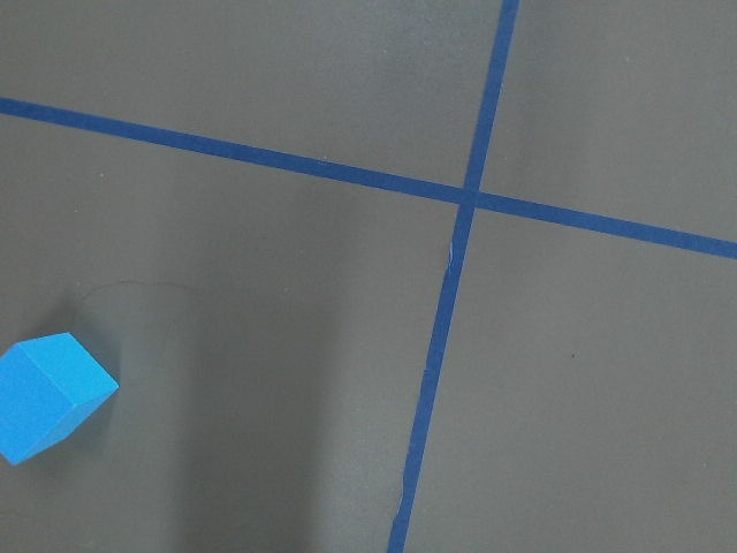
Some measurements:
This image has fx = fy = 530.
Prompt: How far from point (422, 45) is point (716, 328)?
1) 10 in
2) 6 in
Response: 1

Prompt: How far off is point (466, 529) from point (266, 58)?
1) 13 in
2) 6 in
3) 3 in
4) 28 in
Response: 1

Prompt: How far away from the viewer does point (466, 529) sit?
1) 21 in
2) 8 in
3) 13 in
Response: 3

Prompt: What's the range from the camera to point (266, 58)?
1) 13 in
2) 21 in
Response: 1

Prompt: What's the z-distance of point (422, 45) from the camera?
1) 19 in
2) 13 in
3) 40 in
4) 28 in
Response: 2

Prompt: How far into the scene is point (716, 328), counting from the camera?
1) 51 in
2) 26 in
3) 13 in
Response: 3

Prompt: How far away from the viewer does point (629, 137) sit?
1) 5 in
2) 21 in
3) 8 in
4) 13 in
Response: 4

